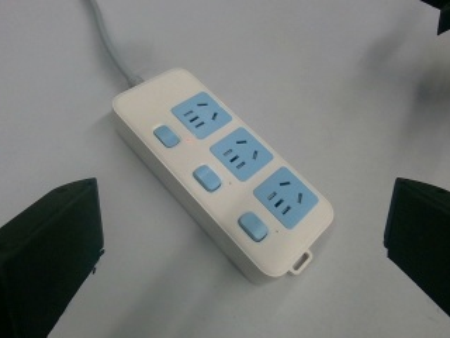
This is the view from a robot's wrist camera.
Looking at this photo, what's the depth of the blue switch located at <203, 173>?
Approximately 196 mm
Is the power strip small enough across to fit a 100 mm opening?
Yes
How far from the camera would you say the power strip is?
Approximately 191 mm
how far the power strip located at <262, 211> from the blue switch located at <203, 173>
Approximately 44 mm
